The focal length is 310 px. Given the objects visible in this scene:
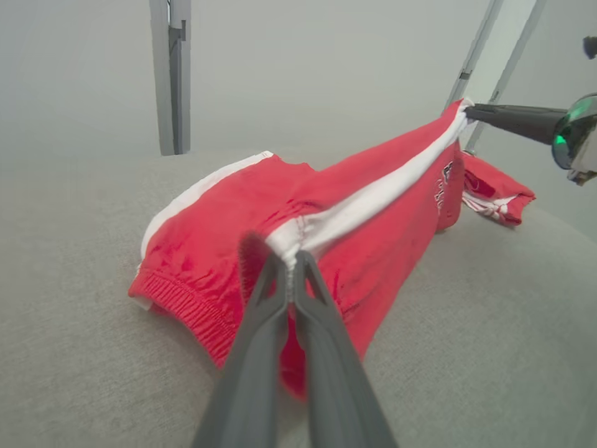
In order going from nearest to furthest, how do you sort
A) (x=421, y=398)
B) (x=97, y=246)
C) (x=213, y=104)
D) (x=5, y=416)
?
(x=5, y=416)
(x=421, y=398)
(x=97, y=246)
(x=213, y=104)

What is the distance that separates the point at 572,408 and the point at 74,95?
2.411 ft

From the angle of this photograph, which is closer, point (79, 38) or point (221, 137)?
point (79, 38)

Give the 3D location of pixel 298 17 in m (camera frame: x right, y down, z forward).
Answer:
(0.001, -0.458, 0.661)

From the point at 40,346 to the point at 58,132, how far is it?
1.633 feet

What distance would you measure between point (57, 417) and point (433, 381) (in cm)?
21.5

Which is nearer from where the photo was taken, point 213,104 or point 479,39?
point 213,104

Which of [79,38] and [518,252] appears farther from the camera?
[79,38]

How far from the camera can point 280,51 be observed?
685 millimetres

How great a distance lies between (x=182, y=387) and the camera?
16.4 cm

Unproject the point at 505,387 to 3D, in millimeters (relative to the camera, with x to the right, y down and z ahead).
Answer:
(147, 116, 215)

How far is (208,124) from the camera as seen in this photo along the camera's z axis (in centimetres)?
69.1

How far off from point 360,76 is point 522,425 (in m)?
0.849

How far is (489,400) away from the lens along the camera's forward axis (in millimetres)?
205

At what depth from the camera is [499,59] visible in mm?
964

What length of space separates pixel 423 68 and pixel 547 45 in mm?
340

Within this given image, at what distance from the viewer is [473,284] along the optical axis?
28.8cm

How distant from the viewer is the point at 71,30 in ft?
1.484

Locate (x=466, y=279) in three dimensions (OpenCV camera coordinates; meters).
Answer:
(0.158, 0.053, 0.291)

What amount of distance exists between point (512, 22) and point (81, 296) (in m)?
1.265

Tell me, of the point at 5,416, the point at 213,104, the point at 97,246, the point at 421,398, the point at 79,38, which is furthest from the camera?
the point at 213,104

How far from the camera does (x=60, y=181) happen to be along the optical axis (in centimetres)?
31.1

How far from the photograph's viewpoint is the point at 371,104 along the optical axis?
93.1 cm
